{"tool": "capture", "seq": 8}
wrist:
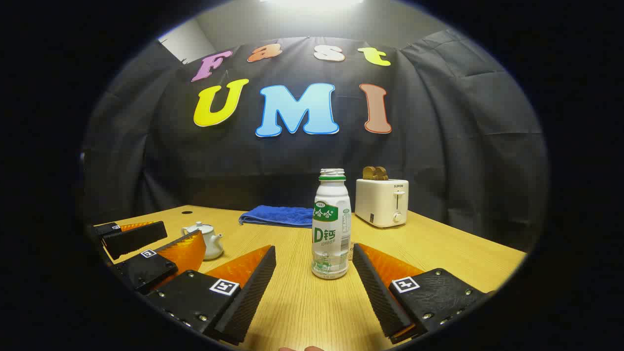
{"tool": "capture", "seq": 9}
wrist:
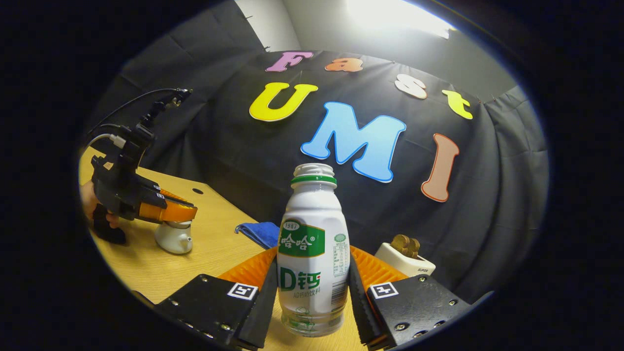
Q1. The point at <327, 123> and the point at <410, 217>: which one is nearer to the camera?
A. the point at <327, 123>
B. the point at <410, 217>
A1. B

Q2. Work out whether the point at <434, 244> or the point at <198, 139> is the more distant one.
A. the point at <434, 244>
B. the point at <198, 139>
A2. B

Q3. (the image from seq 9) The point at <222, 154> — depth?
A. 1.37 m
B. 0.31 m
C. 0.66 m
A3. C

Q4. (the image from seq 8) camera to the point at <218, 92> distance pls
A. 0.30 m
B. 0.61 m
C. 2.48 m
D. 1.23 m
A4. B

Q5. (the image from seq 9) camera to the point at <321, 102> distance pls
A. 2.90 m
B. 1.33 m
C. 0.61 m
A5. C

